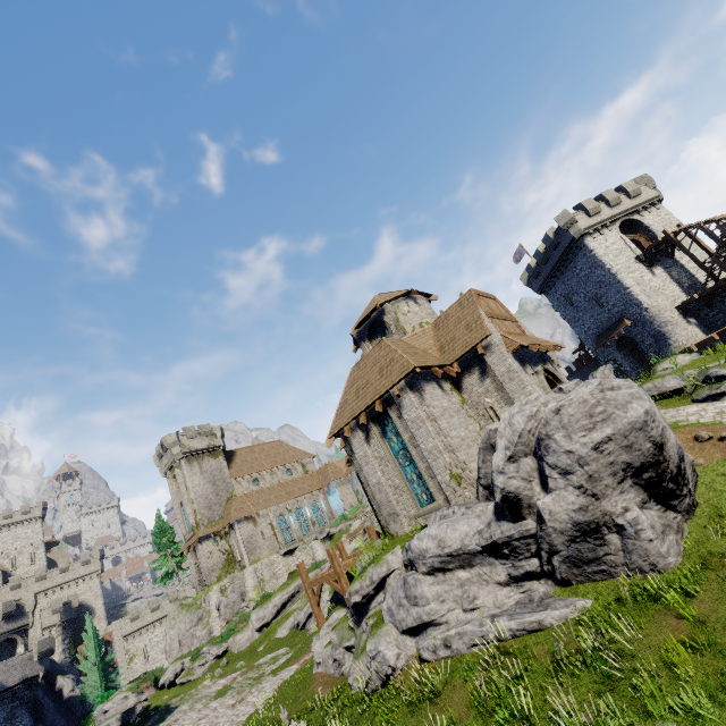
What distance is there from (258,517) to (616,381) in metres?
47.8

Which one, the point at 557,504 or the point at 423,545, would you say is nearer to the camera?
the point at 557,504

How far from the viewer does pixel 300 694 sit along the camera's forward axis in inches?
655

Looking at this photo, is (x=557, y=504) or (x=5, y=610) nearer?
(x=557, y=504)

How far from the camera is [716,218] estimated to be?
29562 millimetres

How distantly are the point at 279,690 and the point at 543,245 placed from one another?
1783 inches

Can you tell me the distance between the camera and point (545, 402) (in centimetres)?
1202

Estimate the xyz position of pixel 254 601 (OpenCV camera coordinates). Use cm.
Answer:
(-1213, 2674, 4066)

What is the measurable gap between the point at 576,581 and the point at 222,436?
5218 centimetres

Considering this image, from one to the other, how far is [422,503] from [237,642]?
2912 centimetres

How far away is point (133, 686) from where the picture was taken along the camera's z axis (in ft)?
108

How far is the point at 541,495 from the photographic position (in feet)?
35.6

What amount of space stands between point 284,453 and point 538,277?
46465 millimetres

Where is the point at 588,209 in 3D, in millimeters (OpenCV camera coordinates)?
(22506, -15363, 36281)

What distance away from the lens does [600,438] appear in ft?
32.2

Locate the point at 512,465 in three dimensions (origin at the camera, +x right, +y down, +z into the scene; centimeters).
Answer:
(456, 314, 1109)

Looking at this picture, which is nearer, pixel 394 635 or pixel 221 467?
pixel 394 635

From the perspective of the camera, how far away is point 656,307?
1282 inches

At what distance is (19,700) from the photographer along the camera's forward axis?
37969 millimetres

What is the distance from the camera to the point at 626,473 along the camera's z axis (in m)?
9.95

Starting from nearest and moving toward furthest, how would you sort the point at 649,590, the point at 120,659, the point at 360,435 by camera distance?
the point at 649,590
the point at 360,435
the point at 120,659

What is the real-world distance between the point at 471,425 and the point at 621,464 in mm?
7323

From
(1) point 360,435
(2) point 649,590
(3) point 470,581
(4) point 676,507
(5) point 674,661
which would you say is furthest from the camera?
(1) point 360,435
